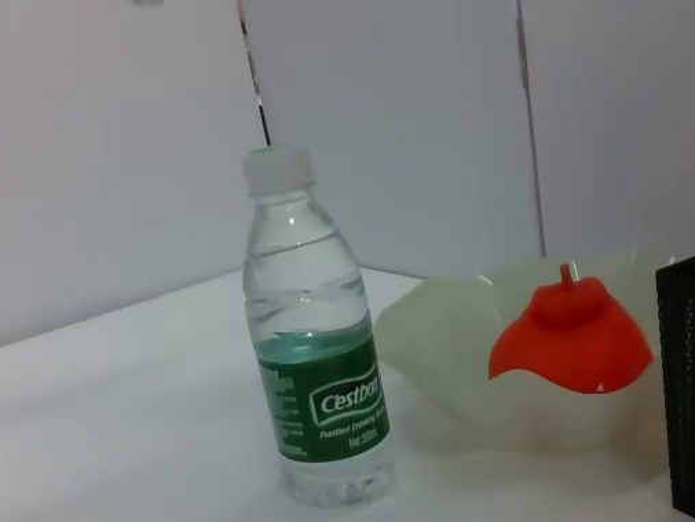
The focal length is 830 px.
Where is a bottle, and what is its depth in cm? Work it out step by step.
Pixel: (307, 316)
Edges: (277, 147), (344, 505)
Apparent span = √((344 - 277)² + (505 - 147)²) = 364 px
Real span ≈ 18.0 cm
Distance = focal length · real span / apparent span = 830 · 18.0 / 364 = 41.0 cm
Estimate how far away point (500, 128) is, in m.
0.641
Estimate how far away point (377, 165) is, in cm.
79.1
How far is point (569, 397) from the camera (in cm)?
39.1
